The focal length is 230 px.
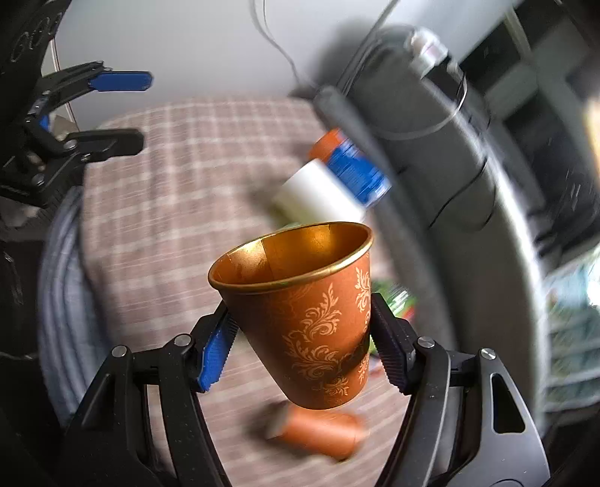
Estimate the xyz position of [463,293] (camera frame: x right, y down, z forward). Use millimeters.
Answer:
(241, 84, 276)

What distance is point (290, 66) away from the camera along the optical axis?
38.3cm

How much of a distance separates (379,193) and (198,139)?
0.272m

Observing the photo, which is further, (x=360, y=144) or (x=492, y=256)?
(x=360, y=144)

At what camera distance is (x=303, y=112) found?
40.5 centimetres

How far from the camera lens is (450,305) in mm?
296

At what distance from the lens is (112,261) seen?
19.7 cm

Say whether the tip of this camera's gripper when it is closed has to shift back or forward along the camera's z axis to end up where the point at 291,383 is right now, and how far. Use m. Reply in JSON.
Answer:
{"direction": "back", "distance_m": 0.040}

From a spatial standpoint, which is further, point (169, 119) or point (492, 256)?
point (169, 119)

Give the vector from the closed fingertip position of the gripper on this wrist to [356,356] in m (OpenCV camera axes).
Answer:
(0.023, 0.015, -0.040)

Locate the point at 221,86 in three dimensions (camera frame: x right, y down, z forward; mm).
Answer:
(-163, -306, 375)

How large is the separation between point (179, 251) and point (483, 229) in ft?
1.253

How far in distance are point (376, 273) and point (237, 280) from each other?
265mm

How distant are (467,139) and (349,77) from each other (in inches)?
11.59

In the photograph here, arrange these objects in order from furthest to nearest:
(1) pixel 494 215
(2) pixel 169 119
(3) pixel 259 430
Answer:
(2) pixel 169 119
(1) pixel 494 215
(3) pixel 259 430

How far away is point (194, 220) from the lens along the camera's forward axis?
0.255 metres

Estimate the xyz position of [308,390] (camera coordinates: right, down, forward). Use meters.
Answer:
(0.003, 0.071, 0.089)

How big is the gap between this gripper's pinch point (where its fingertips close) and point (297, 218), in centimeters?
15.5

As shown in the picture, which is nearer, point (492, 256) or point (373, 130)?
point (492, 256)

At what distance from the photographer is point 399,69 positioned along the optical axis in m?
0.296

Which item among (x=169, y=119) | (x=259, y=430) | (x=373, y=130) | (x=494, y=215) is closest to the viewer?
(x=259, y=430)

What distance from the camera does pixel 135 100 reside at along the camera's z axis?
0.983ft

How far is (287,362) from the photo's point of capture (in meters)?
0.081

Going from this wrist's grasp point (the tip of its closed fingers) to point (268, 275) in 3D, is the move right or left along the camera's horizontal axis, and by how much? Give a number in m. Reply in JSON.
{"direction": "left", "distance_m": 0.019}

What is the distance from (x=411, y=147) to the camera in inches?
12.84

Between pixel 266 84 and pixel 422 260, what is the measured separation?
0.455 meters

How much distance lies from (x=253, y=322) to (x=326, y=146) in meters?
0.287
